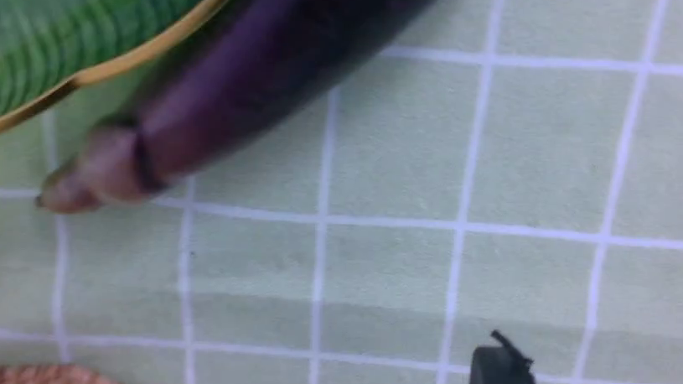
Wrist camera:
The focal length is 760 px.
measured depth of the dark purple eggplant seen at <295, 26>: 17 cm
closest to lens, point <203, 70> or point <319, 204>: point <203, 70>
point <582, 358> depth value: 23 cm
true distance the dark purple eggplant seen at <295, 26> to point <319, 204>: 7 cm
range to point <23, 283>: 24 cm
point <676, 203> distance from viewpoint: 22 cm
